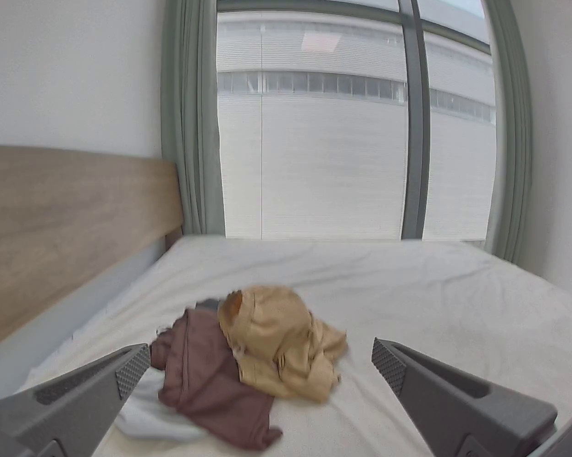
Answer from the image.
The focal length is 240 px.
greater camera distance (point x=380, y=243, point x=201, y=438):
Point x=380, y=243
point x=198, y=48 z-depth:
45.5 in
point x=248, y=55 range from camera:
54.4 in
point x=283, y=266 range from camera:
41.0 in
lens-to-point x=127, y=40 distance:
29.9 in
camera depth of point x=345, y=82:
58.3 in
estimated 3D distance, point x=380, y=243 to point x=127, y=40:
70.0 in
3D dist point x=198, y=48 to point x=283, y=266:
53.1 in
